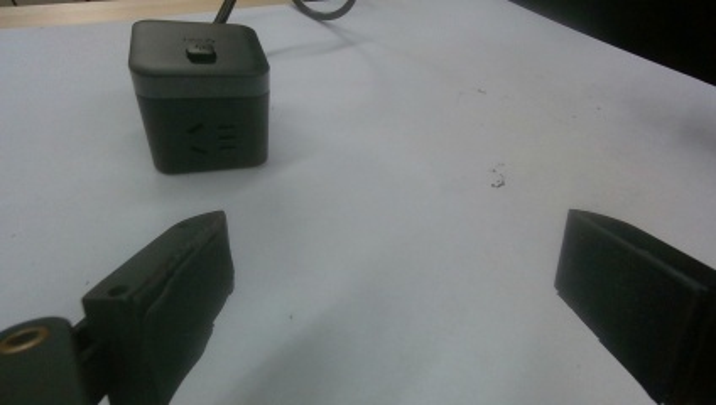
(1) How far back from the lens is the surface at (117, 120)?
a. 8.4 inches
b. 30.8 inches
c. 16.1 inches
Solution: a
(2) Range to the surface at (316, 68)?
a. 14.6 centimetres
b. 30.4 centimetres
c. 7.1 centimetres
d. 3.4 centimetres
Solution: b
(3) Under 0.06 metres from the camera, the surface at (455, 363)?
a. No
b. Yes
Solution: a
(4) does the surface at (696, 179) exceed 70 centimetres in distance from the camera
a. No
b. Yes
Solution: a
